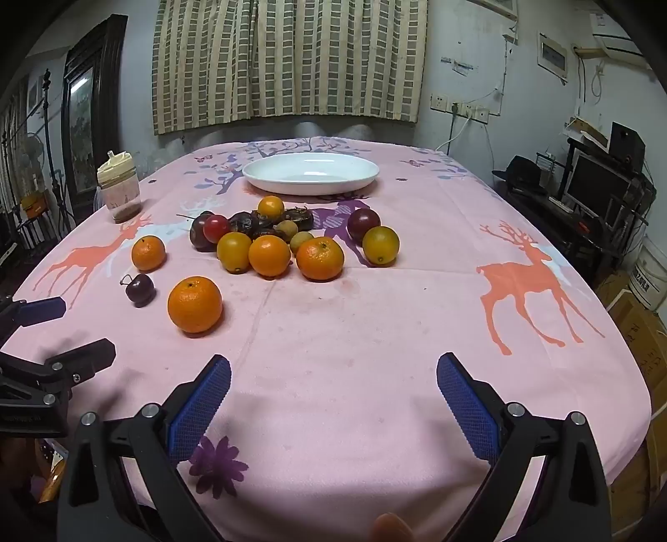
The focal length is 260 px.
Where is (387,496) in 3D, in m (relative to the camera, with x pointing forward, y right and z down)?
(0.093, 0.026, 0.106)

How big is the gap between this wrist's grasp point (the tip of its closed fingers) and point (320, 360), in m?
0.040

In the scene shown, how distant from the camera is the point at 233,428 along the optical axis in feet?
0.393

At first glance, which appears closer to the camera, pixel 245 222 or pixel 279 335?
pixel 279 335

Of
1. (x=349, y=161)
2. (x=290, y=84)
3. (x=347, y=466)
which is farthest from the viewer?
(x=290, y=84)

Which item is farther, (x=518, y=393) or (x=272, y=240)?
(x=272, y=240)

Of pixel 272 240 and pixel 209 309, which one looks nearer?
pixel 209 309

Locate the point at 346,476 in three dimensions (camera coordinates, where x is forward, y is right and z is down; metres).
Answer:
(0.103, 0.006, 0.097)

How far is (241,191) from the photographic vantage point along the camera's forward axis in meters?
0.411

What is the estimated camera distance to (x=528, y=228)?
0.344m

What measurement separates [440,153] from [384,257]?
0.728 meters

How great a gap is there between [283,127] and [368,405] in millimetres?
1347

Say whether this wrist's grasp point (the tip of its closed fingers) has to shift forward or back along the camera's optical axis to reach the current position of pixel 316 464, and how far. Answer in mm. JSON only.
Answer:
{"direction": "back", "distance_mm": 21}

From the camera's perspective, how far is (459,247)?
0.951 ft

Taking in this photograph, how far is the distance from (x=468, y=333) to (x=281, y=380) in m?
0.146

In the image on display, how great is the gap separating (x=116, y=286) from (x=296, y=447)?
26.6 cm

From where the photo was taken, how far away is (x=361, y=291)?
0.223m

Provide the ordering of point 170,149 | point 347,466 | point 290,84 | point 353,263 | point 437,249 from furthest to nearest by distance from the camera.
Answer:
point 170,149 → point 290,84 → point 437,249 → point 353,263 → point 347,466

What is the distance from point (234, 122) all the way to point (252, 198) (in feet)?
3.565

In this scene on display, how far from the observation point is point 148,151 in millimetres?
1141

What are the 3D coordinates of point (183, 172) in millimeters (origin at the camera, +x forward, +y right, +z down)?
(537, -394, -289)

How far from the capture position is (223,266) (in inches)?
9.70

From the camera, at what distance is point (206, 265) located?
24.7 centimetres

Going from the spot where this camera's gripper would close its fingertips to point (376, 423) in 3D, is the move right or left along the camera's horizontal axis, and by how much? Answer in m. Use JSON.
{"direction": "right", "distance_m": 0.022}

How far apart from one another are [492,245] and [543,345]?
0.167 metres

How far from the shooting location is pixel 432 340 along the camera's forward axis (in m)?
0.179

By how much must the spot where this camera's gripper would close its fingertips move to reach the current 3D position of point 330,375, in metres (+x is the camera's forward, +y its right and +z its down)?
(0.026, -0.004, 0.021)
